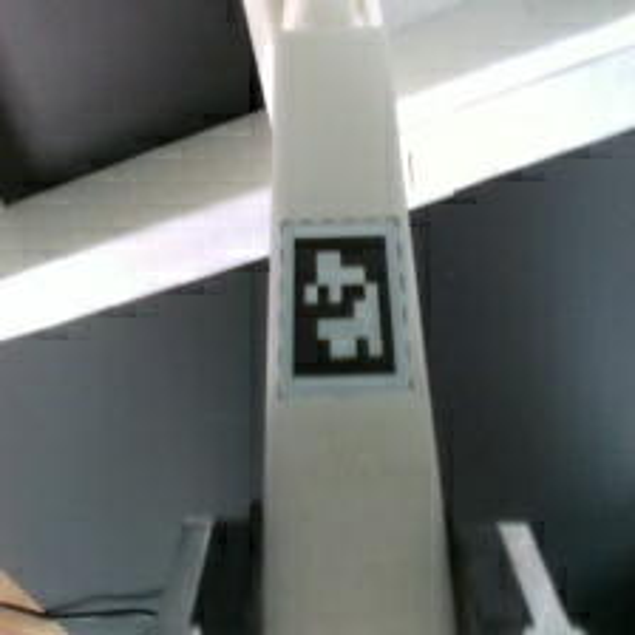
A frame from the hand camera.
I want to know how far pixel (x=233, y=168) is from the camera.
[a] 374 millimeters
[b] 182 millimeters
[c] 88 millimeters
b
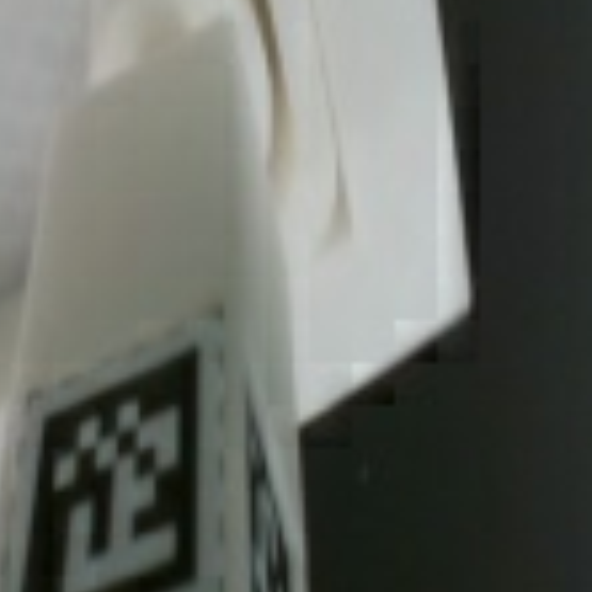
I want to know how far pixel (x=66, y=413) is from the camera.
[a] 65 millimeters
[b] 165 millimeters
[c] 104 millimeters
c
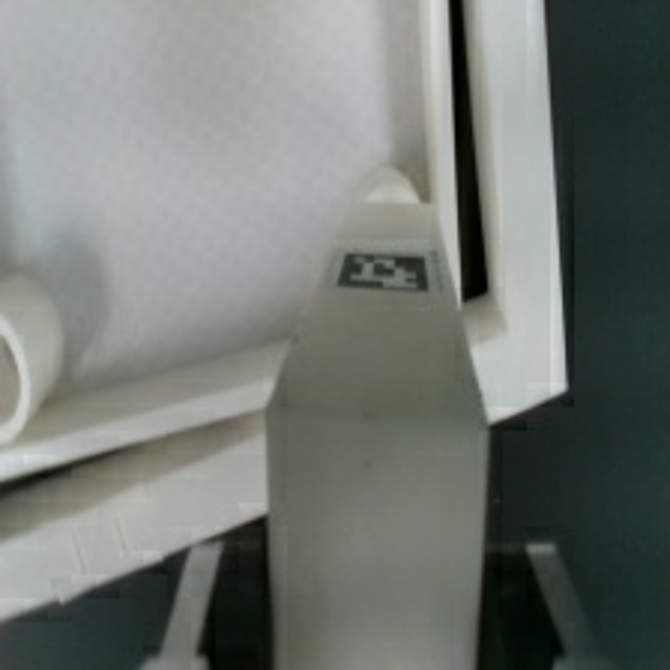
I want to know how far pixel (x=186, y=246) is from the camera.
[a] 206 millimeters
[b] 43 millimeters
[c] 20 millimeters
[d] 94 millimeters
a
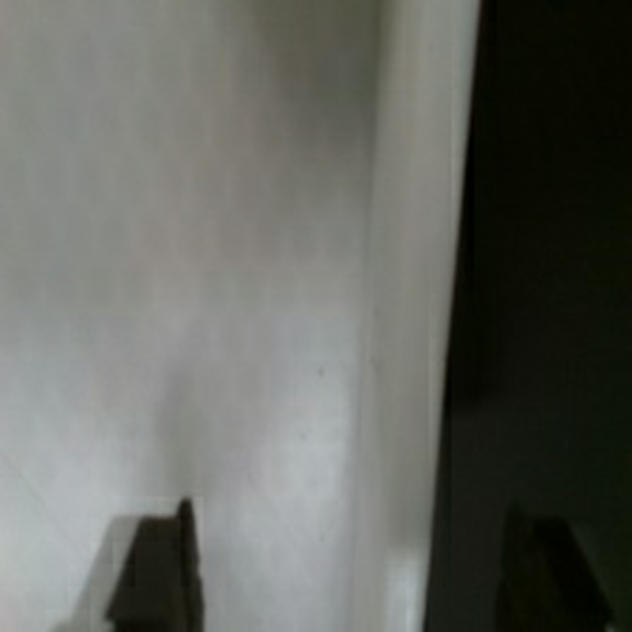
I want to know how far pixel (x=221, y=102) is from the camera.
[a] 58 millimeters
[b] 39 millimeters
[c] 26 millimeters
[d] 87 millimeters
d
